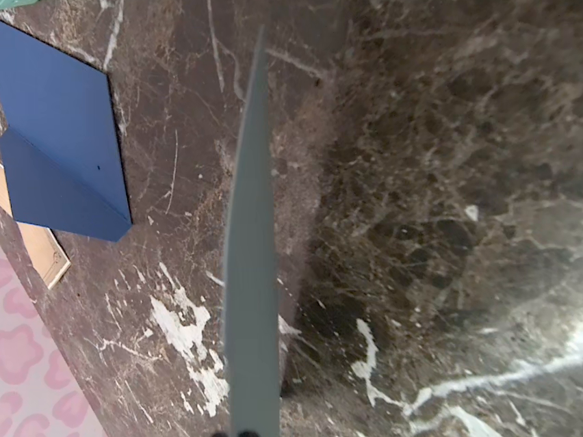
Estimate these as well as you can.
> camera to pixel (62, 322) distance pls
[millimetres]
around 621 millimetres
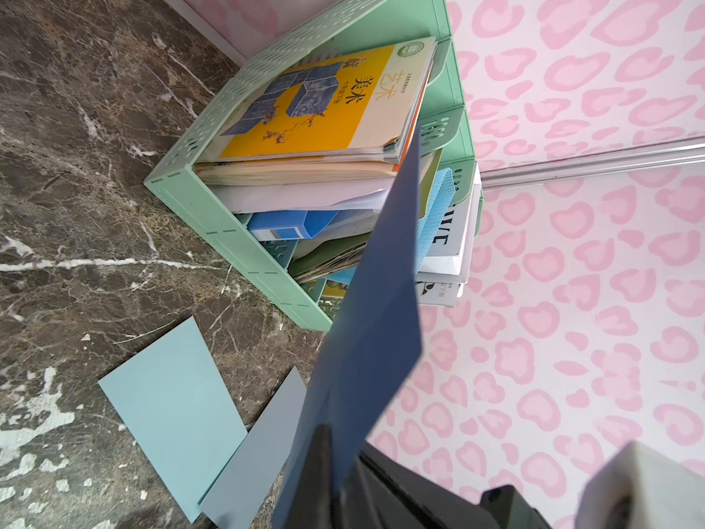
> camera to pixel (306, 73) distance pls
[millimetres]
around 404 millimetres
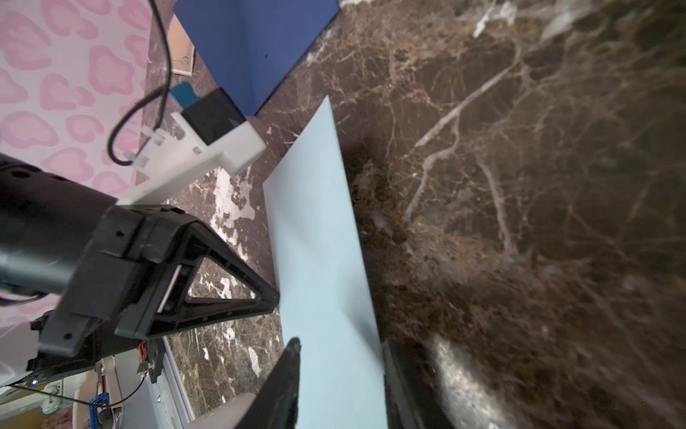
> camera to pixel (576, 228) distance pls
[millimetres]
around 80 millimetres
